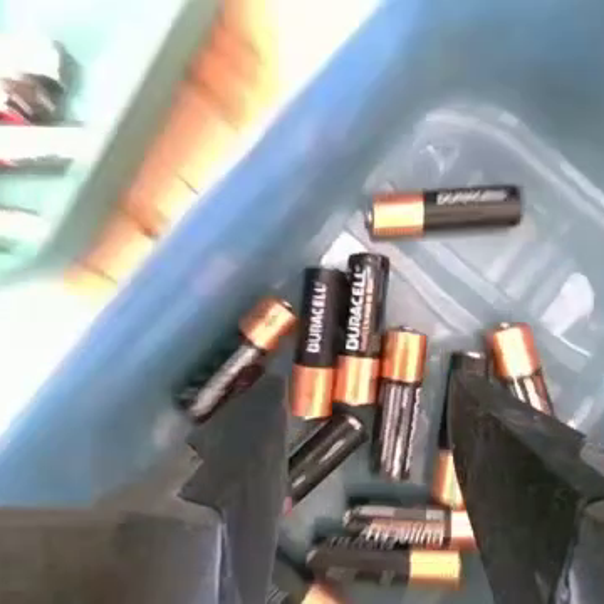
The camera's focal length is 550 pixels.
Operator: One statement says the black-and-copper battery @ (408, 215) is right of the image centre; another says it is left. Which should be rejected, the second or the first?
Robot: the second
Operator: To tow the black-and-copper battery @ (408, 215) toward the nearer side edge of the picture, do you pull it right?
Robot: yes
